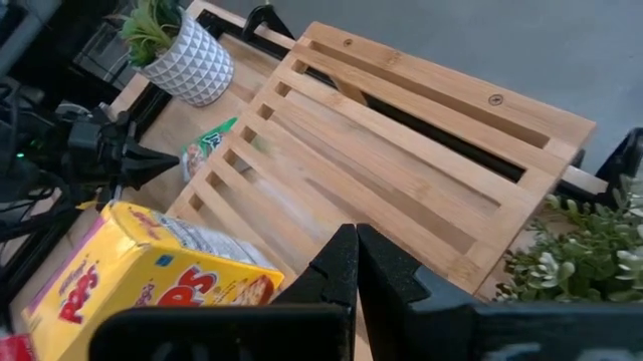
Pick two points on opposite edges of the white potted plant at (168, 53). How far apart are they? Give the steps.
Real span ≈ 12.5 cm
Endpoints: (146, 77), (198, 24)
Span in pixels = √((198 − 146)² + (77 − 24)²) = 74 px
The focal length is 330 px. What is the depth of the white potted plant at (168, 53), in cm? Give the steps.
Distance from the camera = focal length × real span / span in pixels = 330 × 12.5 / 74 = 55.7 cm
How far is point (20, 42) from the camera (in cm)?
80.8
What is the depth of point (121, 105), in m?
0.755
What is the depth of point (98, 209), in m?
0.456
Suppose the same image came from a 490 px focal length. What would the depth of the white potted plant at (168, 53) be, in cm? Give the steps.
Distance from the camera = focal length × real span / span in pixels = 490 × 12.5 / 74 = 82.8 cm
